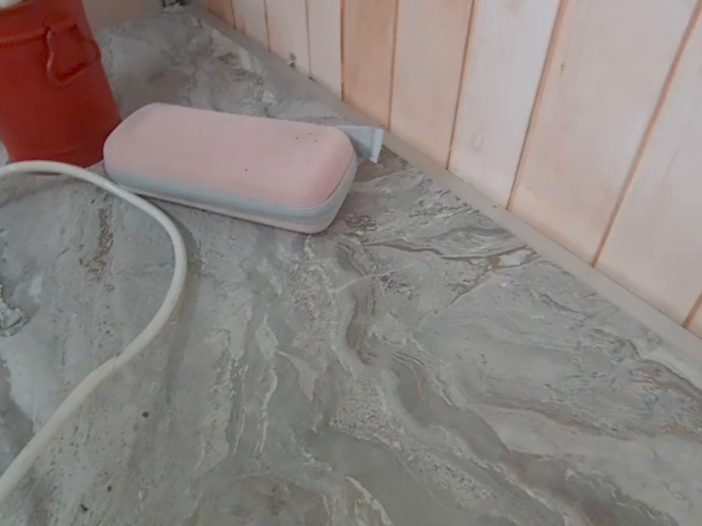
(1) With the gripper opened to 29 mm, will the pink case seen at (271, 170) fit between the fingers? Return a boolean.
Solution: false
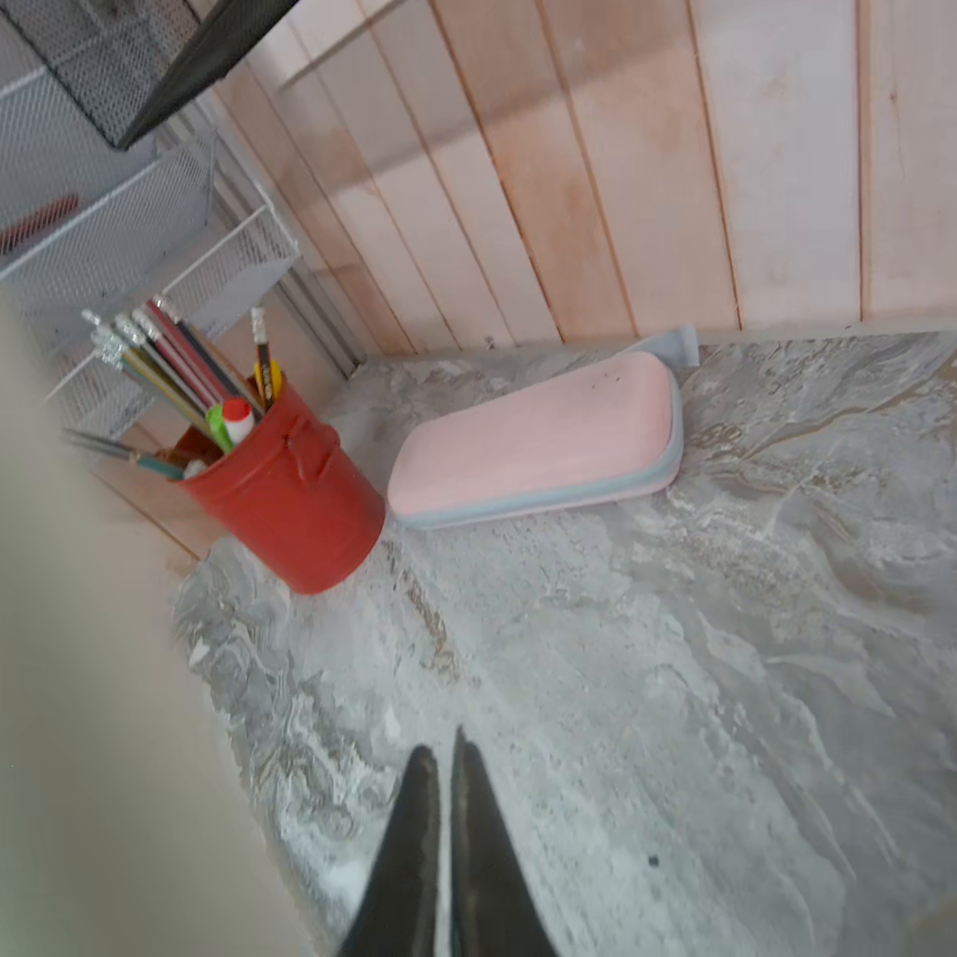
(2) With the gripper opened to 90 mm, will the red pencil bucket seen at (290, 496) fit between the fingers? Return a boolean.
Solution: false
